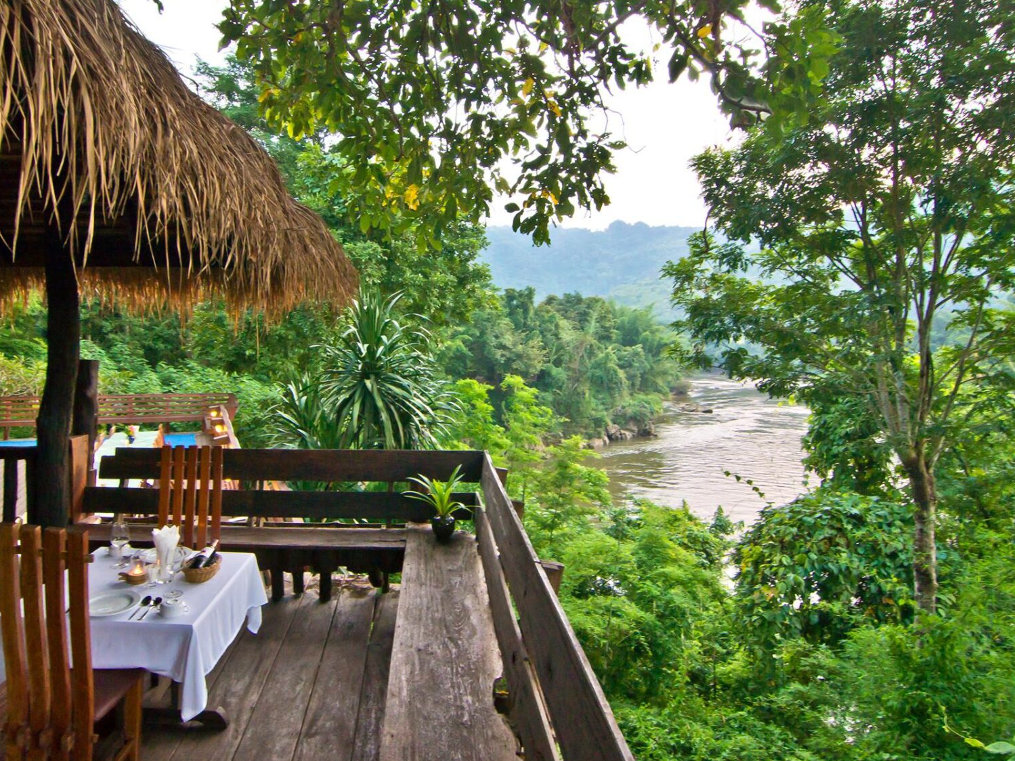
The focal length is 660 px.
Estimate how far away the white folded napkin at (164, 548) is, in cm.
242.6
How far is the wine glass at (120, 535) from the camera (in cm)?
265.4
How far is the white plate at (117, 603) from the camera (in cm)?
217.6
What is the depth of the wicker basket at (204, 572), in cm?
238.2
